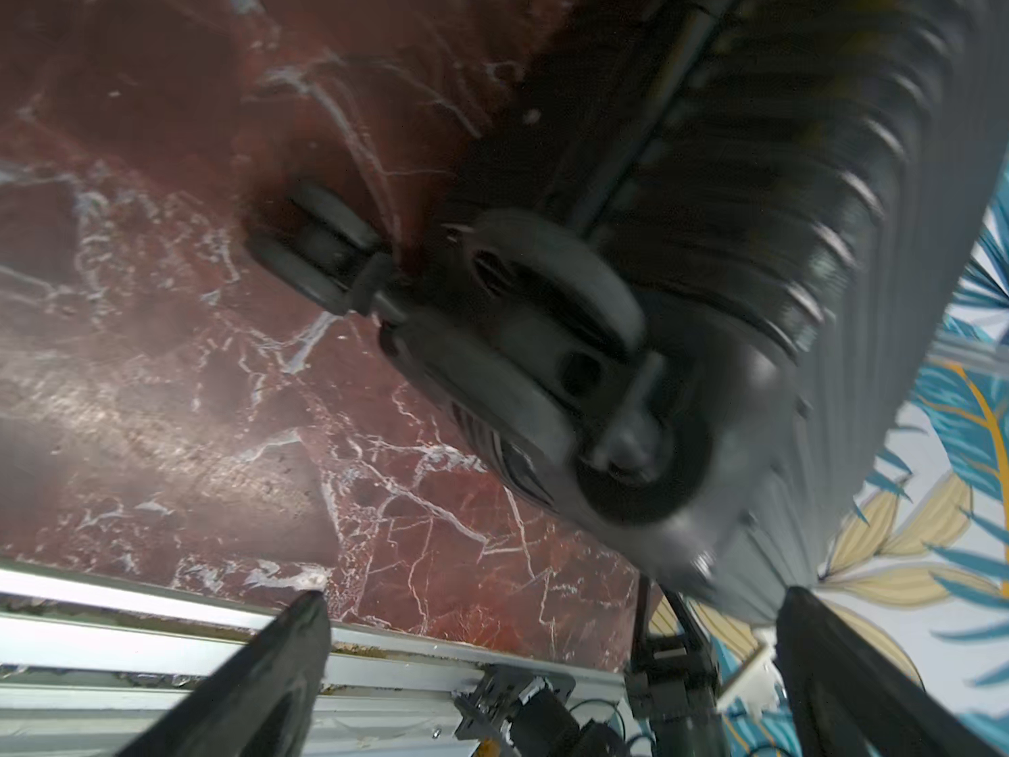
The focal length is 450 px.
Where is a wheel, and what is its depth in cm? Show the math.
Pixel: (529, 259)
Edge pixels: (471, 232), (644, 320)
Apparent size = √((644 − 471)² + (320 − 232)²) = 194 px
Actual size ≈ 4.8 cm
Distance from the camera = focal length × actual size / apparent size = 450 × 4.8 / 194 = 11.1 cm
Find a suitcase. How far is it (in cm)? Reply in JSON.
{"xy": [700, 237], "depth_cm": 14.9}
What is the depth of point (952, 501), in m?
0.683
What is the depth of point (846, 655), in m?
0.074
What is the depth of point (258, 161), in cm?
21.4
